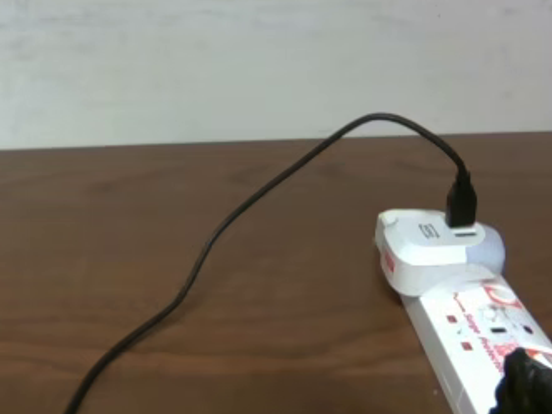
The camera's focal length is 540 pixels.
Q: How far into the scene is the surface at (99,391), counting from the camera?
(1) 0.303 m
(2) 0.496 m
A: 1
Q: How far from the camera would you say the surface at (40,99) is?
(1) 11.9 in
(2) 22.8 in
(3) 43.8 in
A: 2
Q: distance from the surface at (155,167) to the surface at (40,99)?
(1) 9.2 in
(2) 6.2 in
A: 2
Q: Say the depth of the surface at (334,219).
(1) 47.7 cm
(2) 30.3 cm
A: 1
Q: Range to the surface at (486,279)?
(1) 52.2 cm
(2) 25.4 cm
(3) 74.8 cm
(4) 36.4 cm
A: 4
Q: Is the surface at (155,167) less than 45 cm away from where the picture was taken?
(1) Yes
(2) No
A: 2
